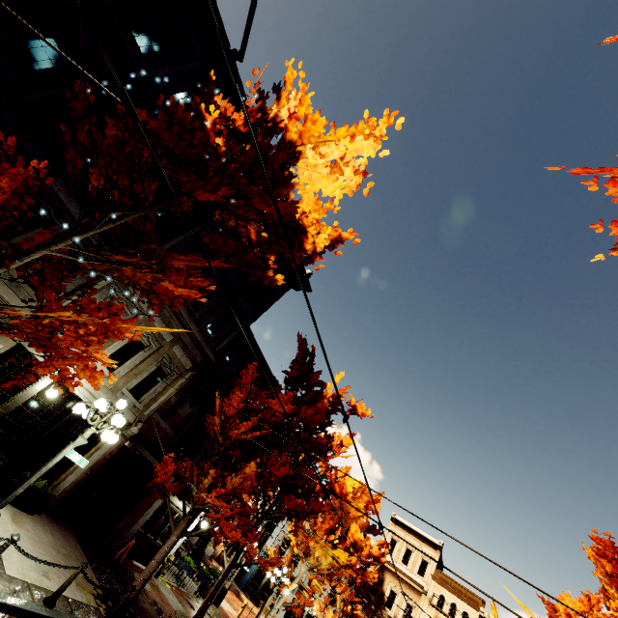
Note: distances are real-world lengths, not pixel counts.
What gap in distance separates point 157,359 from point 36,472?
18.8 feet

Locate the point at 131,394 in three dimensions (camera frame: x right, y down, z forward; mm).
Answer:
(-6698, 3230, 11680)

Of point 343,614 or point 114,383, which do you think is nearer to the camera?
point 114,383

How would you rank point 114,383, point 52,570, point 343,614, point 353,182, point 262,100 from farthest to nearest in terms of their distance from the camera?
point 343,614 → point 114,383 → point 52,570 → point 262,100 → point 353,182

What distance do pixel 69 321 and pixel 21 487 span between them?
3.74 m

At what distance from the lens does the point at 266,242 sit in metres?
7.95

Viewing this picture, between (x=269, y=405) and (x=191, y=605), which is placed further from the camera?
(x=191, y=605)

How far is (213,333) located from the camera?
1408 cm

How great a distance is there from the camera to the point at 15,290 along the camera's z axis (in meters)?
8.87

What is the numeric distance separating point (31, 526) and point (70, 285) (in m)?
7.14

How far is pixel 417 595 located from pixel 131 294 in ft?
119

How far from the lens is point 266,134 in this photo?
22.5 ft

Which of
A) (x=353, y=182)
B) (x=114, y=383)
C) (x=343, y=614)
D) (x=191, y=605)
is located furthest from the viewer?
(x=343, y=614)

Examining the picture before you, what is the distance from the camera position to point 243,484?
10.4 m

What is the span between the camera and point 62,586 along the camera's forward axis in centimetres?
697

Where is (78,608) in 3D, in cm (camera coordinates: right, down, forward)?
(-564, 735, 757)

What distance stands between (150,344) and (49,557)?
6.47 m

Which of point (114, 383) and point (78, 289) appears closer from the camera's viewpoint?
point (78, 289)

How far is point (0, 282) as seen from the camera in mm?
8352

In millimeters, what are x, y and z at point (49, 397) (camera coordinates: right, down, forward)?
(-7833, 2669, 9336)

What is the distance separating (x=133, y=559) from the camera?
1344 centimetres

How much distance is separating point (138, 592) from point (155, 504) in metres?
4.66

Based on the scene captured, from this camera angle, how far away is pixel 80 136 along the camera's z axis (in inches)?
262
